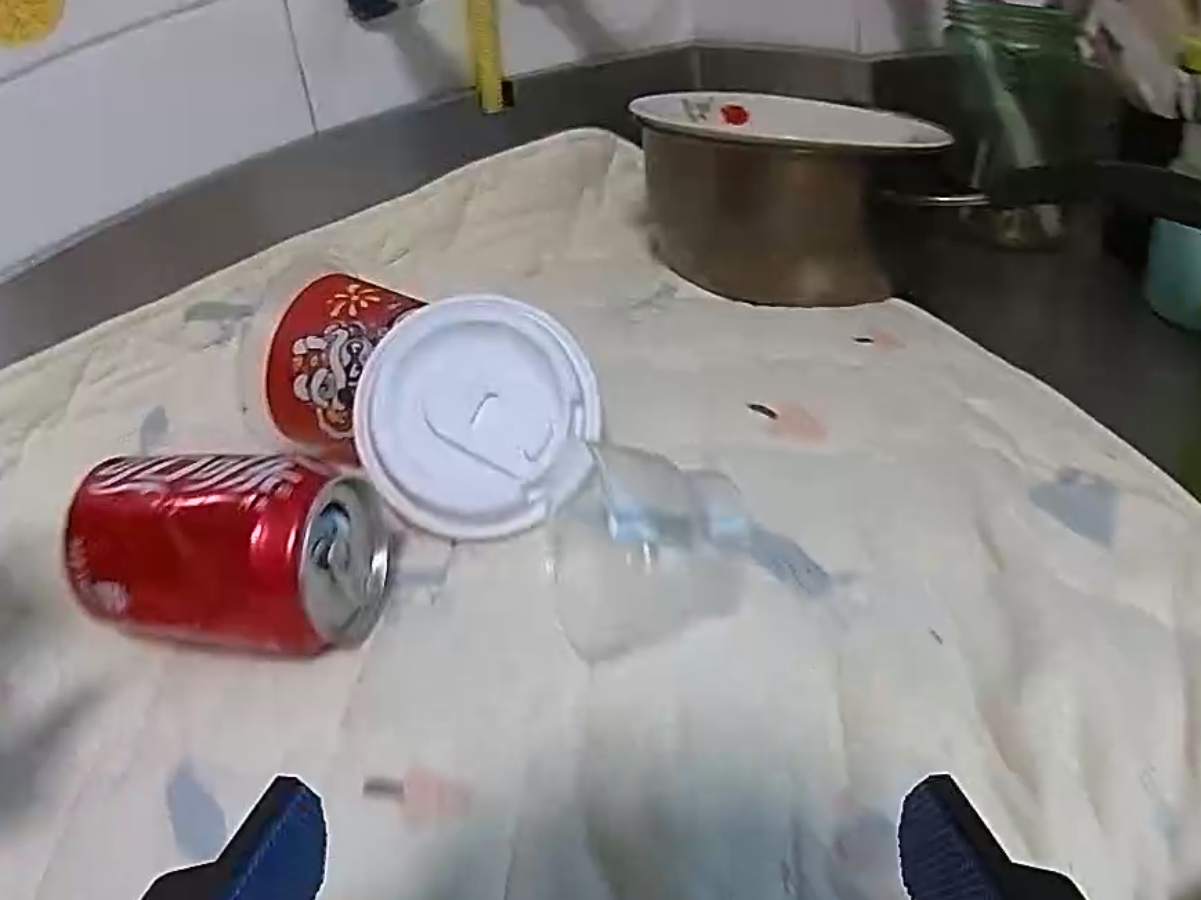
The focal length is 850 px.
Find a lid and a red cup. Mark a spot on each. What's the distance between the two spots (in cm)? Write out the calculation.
Lid: pixel (473, 404), depth ≈ 29.9 cm
Red cup: pixel (319, 347), depth ≈ 31.7 cm
Offset across the image ≈ 7.2 cm
Depth offset = 31.7 - 29.9 = 1.8 cm
Total distance = √(offset across the image² + depth offset²) = √(7.2² + 1.8²) = 7.4 cm
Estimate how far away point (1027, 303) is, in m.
0.437
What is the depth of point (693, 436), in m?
0.348
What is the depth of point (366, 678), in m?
0.268
